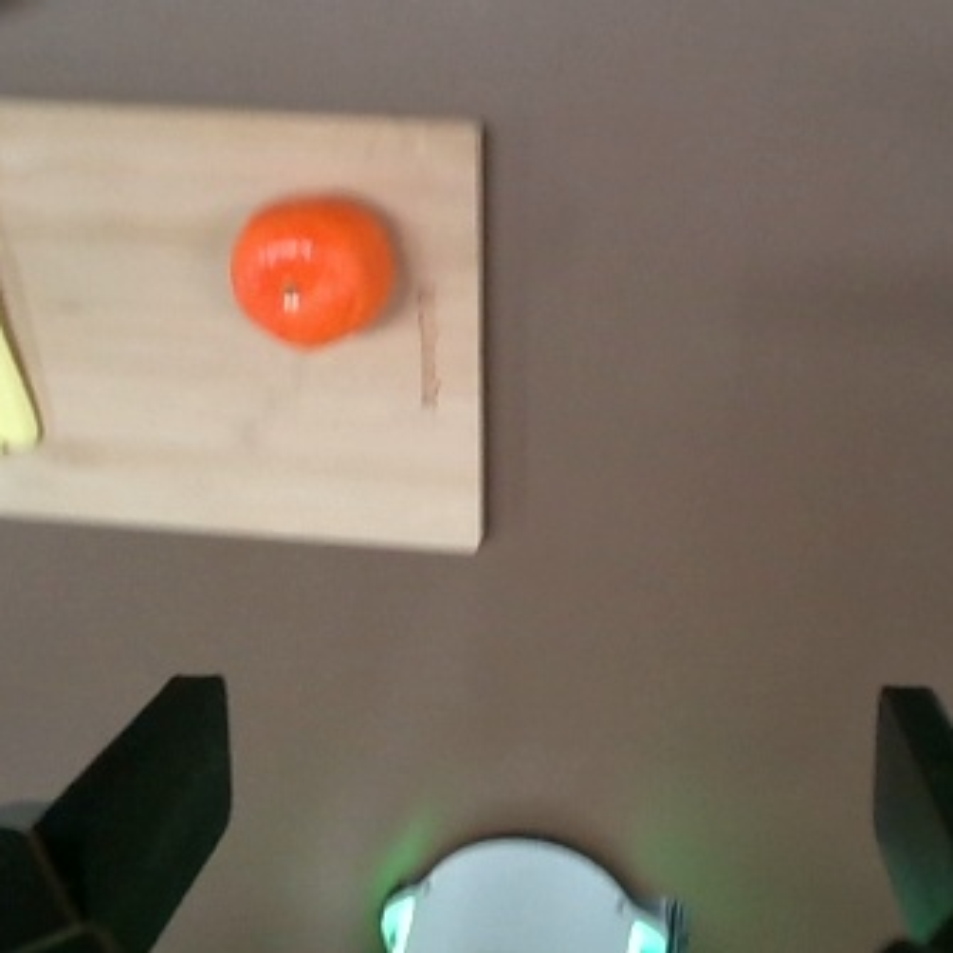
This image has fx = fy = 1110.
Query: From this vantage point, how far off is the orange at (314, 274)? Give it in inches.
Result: Looks like 20.1 in.
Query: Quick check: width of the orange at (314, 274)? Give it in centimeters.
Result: About 7.6 cm.
